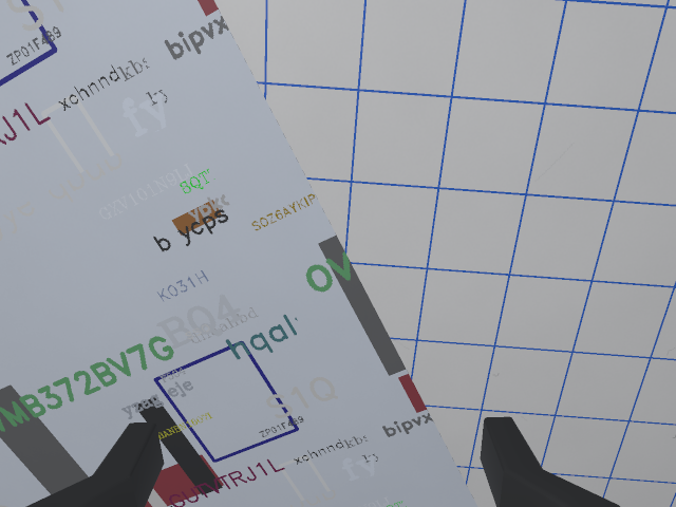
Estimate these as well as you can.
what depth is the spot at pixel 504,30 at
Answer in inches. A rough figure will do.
6 inches.

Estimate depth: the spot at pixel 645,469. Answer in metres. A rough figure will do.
0.20 metres.

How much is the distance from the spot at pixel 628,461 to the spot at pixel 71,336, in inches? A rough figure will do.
9 inches.

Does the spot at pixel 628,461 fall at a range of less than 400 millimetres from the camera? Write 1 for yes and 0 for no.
1

